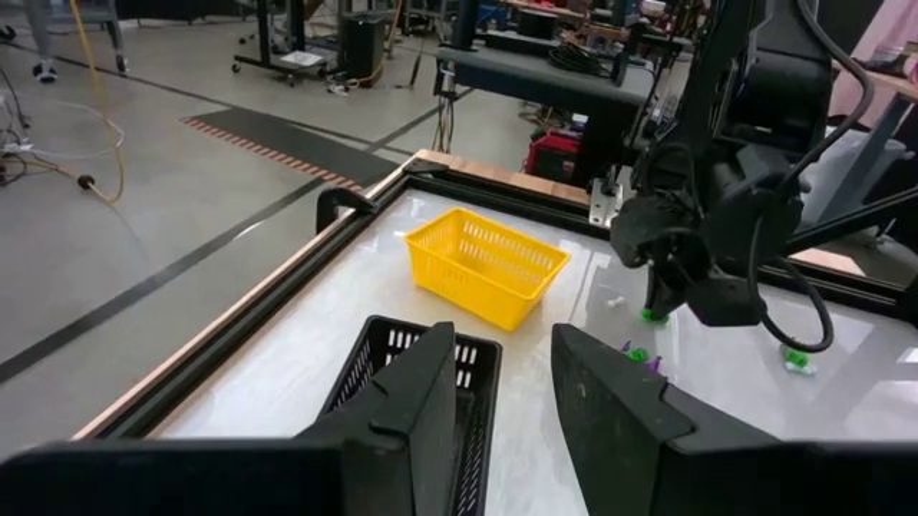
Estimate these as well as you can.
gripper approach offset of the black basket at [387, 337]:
9.5 inches
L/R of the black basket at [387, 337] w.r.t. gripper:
left
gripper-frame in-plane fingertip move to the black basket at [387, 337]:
2.9 inches to the left / 5.3 inches down
